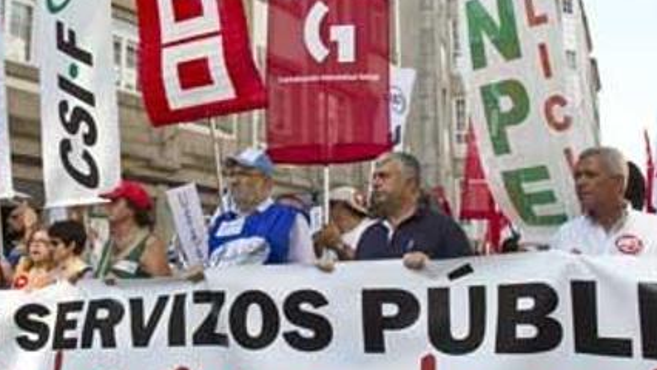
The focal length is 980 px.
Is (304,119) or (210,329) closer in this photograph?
(210,329)

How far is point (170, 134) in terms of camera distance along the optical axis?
1803 centimetres

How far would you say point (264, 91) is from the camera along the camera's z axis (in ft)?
20.5

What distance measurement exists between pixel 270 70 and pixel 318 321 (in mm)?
2989

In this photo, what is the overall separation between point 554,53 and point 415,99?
23536 mm

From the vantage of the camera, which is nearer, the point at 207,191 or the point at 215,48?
the point at 215,48

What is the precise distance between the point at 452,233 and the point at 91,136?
324 centimetres

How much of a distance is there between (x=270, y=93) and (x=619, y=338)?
3.68 metres

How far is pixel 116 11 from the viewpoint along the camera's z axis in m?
17.4

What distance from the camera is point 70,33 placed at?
23.3ft

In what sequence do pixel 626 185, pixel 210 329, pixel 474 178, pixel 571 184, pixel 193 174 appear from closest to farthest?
pixel 210 329
pixel 626 185
pixel 571 184
pixel 474 178
pixel 193 174

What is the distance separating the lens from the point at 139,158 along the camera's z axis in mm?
17218

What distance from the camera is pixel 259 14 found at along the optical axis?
2148 cm

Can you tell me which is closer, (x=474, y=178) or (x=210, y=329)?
(x=210, y=329)

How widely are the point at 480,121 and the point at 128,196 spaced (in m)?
2.54

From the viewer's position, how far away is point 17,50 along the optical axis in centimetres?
1545

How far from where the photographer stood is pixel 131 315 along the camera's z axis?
4573 millimetres

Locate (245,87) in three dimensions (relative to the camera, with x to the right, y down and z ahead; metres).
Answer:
(-0.53, -0.63, 6.24)

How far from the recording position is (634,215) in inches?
188

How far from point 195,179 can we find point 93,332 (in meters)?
14.1

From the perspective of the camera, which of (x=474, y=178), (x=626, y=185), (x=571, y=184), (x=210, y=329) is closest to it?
(x=210, y=329)

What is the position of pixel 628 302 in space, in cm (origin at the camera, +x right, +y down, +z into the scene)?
(107, 42, 361)

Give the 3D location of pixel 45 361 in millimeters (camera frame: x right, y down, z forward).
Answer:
(-1370, 854, 4689)
